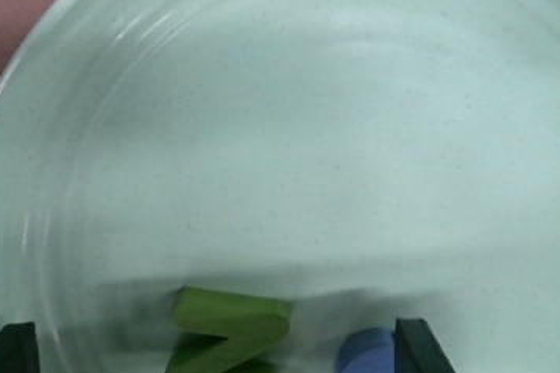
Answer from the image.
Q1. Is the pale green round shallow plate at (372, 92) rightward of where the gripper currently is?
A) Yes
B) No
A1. A)

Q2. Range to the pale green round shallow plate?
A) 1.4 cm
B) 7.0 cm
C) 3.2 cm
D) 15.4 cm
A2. D)

